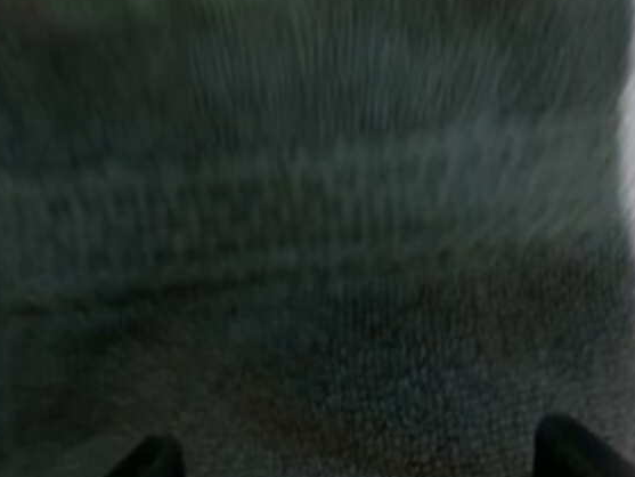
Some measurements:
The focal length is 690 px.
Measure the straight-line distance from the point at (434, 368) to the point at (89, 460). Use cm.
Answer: Roughly 7.1 cm.
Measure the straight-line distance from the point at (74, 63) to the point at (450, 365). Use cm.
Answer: Roughly 9.7 cm.
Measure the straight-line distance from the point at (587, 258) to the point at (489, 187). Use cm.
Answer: Roughly 2.6 cm.
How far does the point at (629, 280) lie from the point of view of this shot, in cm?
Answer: The point at (629, 280) sits about 14.7 cm away.
